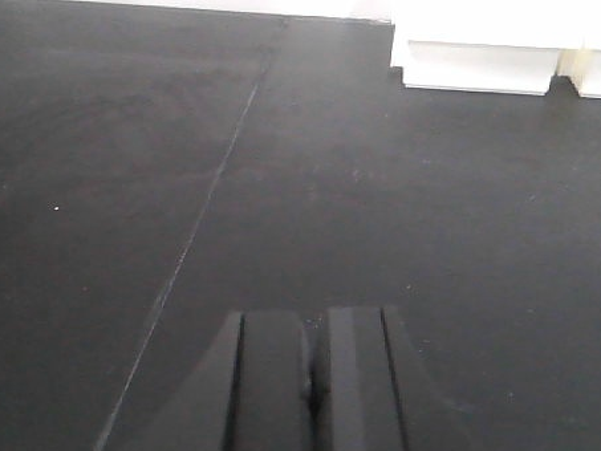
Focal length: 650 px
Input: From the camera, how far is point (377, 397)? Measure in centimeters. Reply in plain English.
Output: Point (377, 397) sits about 9.1 cm away.
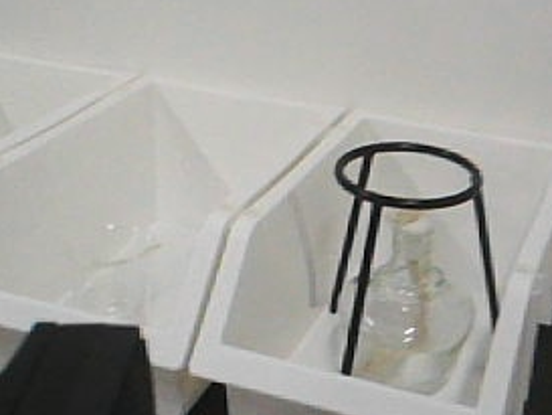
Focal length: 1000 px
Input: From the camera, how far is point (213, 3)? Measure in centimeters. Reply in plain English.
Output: Point (213, 3) sits about 68.4 cm away.
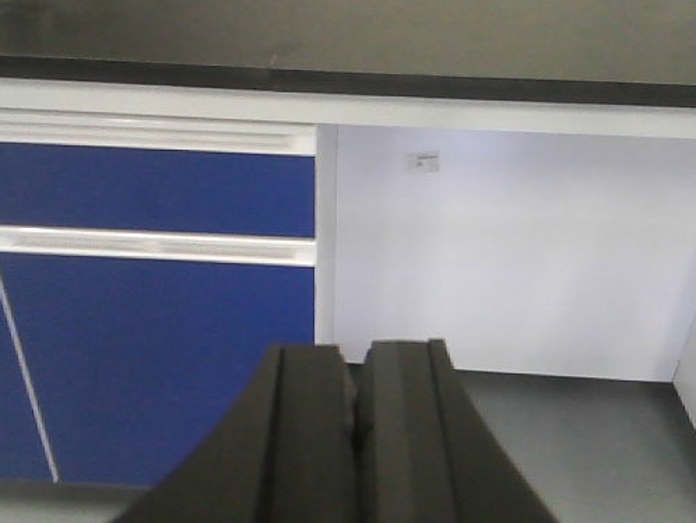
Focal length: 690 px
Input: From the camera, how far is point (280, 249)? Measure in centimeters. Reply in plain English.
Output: Point (280, 249) sits about 81.6 cm away.
